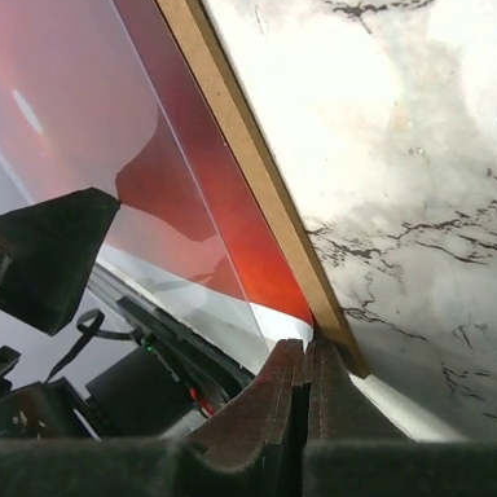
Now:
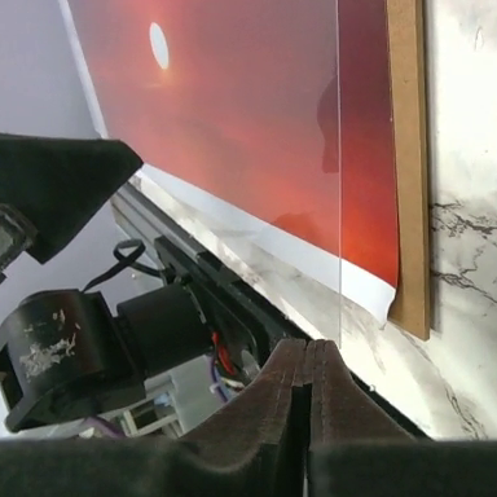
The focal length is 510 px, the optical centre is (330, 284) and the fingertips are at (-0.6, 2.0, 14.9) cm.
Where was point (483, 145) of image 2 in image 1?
[320, 153]
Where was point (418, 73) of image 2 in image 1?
[225, 79]
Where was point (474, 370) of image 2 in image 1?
[417, 412]
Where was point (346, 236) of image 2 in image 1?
[245, 278]
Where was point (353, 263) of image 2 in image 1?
[265, 306]
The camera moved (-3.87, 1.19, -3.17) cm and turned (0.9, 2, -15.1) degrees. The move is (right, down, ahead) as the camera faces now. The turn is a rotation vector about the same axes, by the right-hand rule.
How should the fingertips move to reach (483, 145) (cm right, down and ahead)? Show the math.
Same point in image 1: (320, 153)
Lens distortion: small
Without the rotation = (320, 153) rotated by (-0.9, -2, 15.1) degrees = (336, 161)
Parallax in x = 336 - 483 = -147 px
Pixels from centre = 336 - 330 = 6 px
Depth = (focal length * move right - pixels from centre * move ahead) / parallax = (510 * (-3.87) - 6 * (-3.17)) / (-147) = (-1973.7 - (-19.02)) / (-147) = -1954.68 / (-147) = 13.3 cm
Right of the camera = (x - centre x) * depth / focal length = (483 - 330) * 13.3 / 510 = 4.0 cm
Down from the camera = (y - centre y) * depth / focal length = (145 - 284) * 13.3 / 510 = -3.6 cm
From the fingertips = (right, down, depth) - fingertips = (4.0, -3.6, 13.3) - (-0.6, 2.0, 14.9) = (4.6, -5.6, -1.6) cm
Would closing now pinch that exact spot? no
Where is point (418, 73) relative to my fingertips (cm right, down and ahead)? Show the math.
Same point in image 1: (225, 79)
Lens distortion: small
Without the rotation = (225, 79) rotated by (-0.9, -2, 15.1) degrees = (263, 64)
Parallax in x = 263 - 418 = -155 px
Pixels from centre = 263 - 330 = -67 px
Depth = (focal length * move right - pixels from centre * move ahead) / parallax = (510 * (-3.87) - (-67) * (-3.17)) / (-155) = (-1973.7 - 212.39) / (-155) = -2186.09 / (-155) = 14.1 cm
Right of the camera = (x - centre x) * depth / focal length = (418 - 330) * 14.1 / 510 = 2.4 cm
Down from the camera = (y - centre y) * depth / focal length = (73 - 284) * 14.1 / 510 = -5.8 cm
From the fingertips = (right, down, depth) - fingertips = (2.4, -5.8, 14.1) - (-0.6, 2.0, 14.9) = (3.0, -7.8, -0.8) cm
Would closing now pinch that exact spot? no
